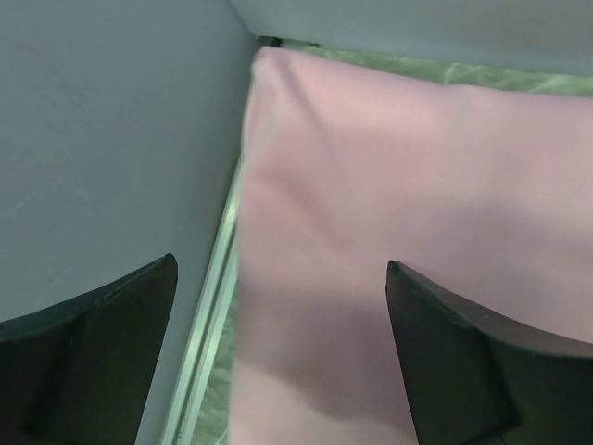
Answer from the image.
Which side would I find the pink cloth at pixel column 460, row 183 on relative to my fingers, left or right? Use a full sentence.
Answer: To reach the pink cloth at pixel column 460, row 183, the hand has to go right.
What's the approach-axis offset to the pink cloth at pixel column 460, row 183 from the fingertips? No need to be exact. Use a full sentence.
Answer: The fingertips would come level with the pink cloth at pixel column 460, row 183 after a forward move of 0.05m.
